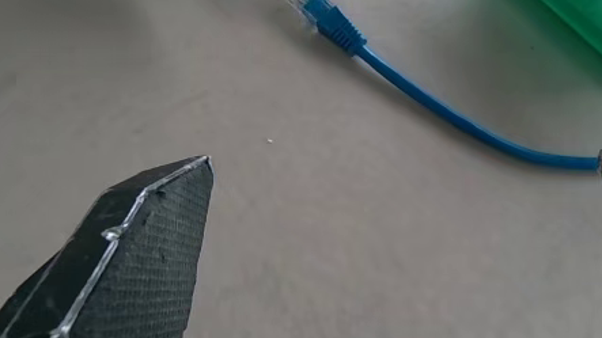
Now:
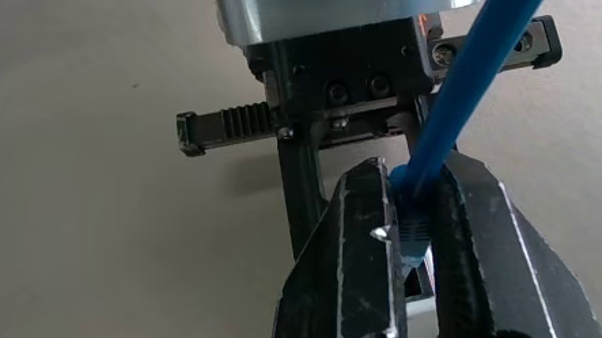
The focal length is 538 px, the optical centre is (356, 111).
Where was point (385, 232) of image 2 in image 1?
on the gripper
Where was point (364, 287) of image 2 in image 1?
on the gripper
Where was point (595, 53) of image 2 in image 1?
out of view
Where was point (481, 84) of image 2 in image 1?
on the gripper
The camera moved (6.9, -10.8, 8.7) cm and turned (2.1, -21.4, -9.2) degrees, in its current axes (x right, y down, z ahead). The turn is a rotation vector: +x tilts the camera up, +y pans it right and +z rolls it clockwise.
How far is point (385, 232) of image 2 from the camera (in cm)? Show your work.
In image 1: it moves with the camera, so can't triangulate
Estimated depth ≈ 6.9 cm
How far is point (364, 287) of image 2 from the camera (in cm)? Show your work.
In image 1: it moves with the camera, so can't triangulate
Estimated depth ≈ 6.2 cm
